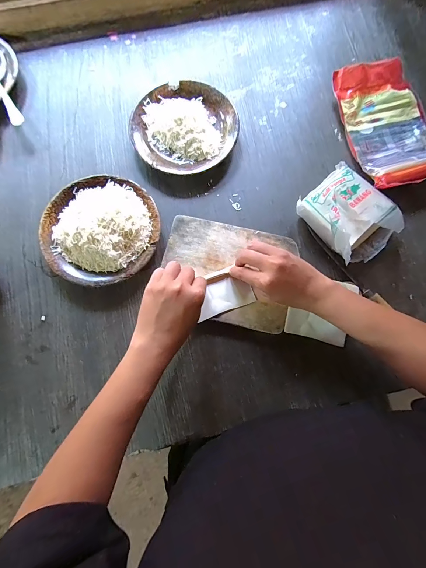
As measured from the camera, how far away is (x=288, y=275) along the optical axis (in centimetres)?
36.2

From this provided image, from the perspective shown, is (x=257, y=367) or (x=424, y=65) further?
(x=424, y=65)

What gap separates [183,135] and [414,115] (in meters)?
0.422

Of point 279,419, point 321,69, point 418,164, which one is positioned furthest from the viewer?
point 321,69

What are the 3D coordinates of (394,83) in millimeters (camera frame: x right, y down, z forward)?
(340, -375, 517)

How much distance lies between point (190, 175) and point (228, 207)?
0.289 ft

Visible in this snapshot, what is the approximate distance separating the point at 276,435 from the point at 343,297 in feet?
0.711

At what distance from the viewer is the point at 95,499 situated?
27.7 cm

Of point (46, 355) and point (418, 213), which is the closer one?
point (46, 355)

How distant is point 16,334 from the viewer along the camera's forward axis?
433mm

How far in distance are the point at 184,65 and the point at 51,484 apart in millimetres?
687

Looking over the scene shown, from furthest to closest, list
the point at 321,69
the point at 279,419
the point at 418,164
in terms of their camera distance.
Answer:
the point at 321,69 → the point at 418,164 → the point at 279,419

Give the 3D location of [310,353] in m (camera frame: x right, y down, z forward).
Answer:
(0.152, 0.108, 0.431)

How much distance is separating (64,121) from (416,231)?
658 millimetres

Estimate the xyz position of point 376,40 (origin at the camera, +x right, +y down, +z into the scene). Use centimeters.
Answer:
(32.6, -48.6, 55.2)

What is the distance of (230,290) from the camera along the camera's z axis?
435 mm

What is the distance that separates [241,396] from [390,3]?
0.825m

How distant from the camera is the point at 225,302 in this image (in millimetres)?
429

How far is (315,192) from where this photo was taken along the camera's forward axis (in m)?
0.437

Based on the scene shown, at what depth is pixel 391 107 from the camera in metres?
0.511

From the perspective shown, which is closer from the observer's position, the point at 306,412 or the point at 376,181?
the point at 306,412

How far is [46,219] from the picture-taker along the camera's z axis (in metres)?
0.444

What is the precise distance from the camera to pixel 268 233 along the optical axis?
0.456 m
